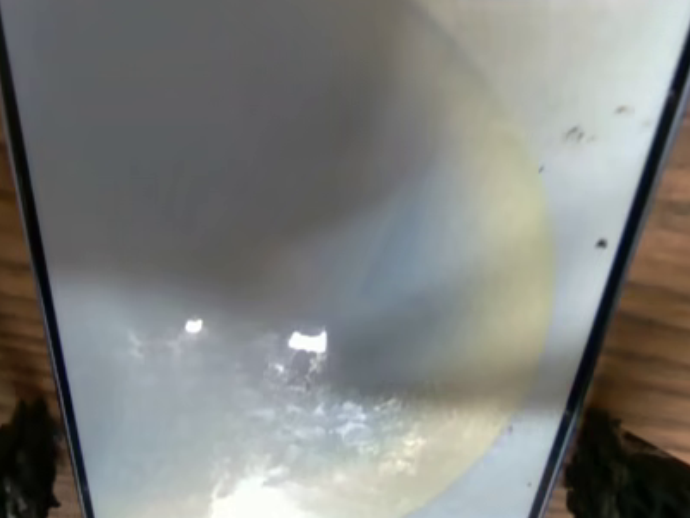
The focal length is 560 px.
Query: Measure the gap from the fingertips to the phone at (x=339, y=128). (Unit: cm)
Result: Right now, the phone at (x=339, y=128) is 5.5 centimeters from the gripper tips.
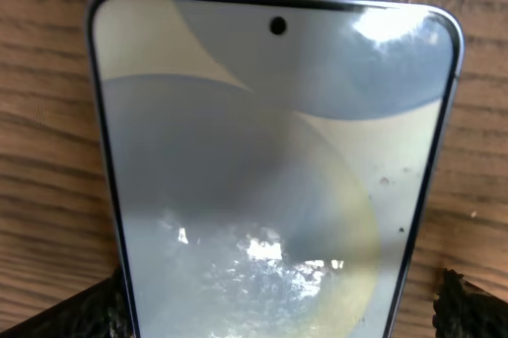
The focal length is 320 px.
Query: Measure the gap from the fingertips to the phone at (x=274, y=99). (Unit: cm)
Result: Right now, the phone at (x=274, y=99) is 5.7 centimeters from the gripper tips.
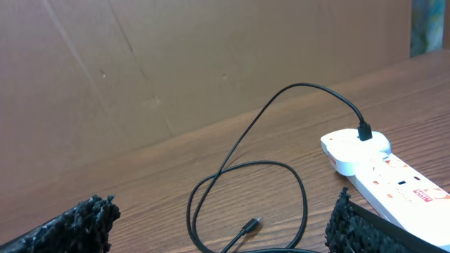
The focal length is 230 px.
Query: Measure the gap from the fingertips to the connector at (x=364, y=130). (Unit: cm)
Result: Right now, the connector at (x=364, y=130) is 26.5 centimeters from the gripper tips.
